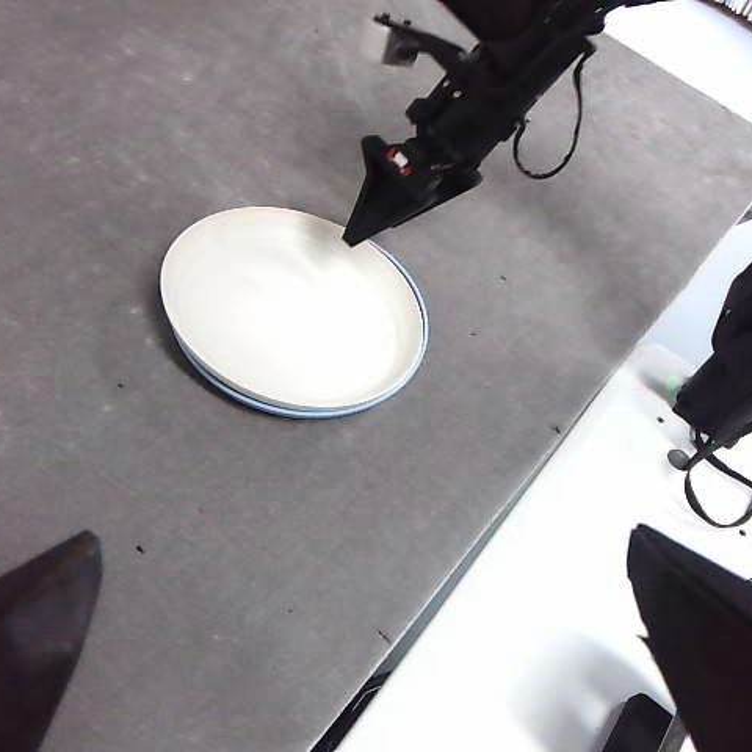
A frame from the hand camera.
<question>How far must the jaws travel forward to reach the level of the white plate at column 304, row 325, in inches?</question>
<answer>16.9 in</answer>
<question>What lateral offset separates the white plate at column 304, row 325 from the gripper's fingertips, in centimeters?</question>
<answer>left: 5.0 cm</answer>
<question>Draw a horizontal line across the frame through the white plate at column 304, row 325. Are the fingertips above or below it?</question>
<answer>below</answer>
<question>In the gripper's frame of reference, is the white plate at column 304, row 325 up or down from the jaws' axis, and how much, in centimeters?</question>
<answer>down: 8.5 cm</answer>
